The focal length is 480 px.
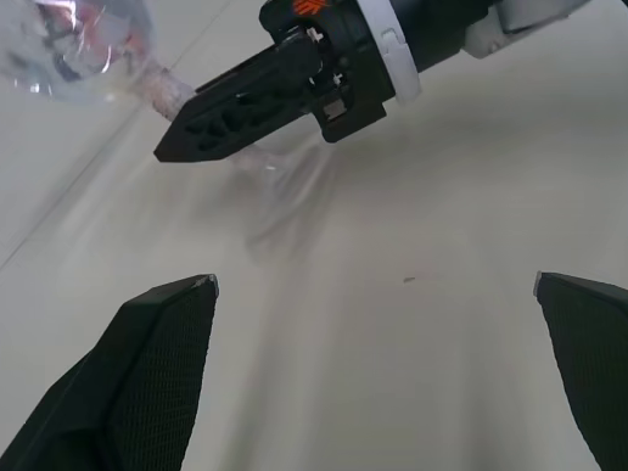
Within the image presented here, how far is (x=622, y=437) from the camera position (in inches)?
2.77

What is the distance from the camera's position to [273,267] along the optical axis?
9.20 inches

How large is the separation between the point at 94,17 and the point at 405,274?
166mm

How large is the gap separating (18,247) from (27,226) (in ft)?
0.061

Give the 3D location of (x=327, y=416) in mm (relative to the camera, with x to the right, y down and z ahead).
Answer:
(5, 68, 178)

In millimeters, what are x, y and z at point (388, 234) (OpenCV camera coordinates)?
(36, 0, 231)

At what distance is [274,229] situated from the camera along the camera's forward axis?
0.823 feet

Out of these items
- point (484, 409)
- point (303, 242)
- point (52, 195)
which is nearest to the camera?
point (484, 409)

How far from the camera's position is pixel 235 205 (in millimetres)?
272

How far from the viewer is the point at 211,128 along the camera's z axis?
21.4 cm

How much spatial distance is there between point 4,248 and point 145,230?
0.094 meters

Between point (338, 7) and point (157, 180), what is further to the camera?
point (157, 180)

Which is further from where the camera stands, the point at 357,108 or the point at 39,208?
the point at 39,208

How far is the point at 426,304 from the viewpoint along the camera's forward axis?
0.200 metres

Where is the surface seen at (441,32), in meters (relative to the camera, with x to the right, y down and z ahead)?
(0.050, -0.080, 0.189)

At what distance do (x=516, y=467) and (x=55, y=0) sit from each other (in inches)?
9.36

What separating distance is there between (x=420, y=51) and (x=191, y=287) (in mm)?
149

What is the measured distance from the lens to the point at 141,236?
0.901 ft

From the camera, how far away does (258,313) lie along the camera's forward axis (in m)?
0.218

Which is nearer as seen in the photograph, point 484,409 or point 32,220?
point 484,409

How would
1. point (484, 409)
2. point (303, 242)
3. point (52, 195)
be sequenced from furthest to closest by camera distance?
point (52, 195) > point (303, 242) > point (484, 409)

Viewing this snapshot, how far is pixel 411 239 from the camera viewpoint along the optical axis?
226 mm
